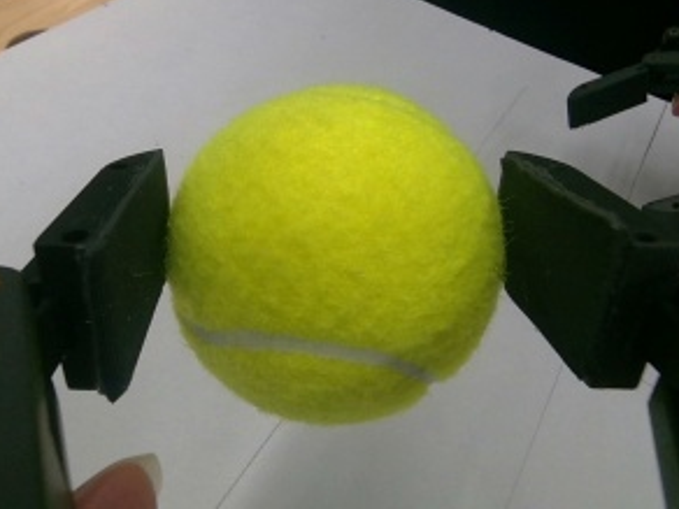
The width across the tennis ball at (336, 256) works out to 5 cm.
